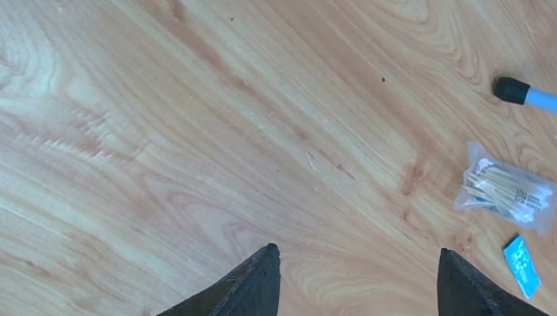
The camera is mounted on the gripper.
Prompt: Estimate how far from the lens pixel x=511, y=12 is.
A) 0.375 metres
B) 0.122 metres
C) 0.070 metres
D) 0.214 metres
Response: A

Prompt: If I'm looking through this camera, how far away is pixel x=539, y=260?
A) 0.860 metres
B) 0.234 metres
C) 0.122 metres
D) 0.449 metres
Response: D

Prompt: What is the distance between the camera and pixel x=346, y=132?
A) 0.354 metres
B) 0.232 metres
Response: A

